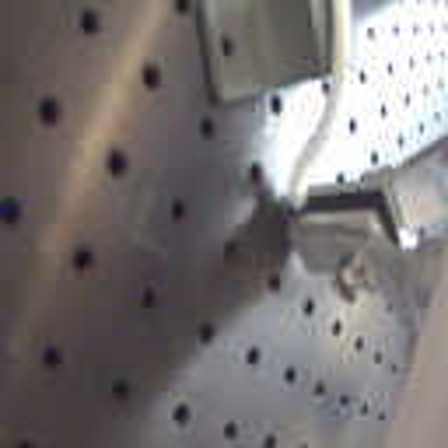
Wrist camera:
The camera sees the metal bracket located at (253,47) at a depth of thirteen centimetres.
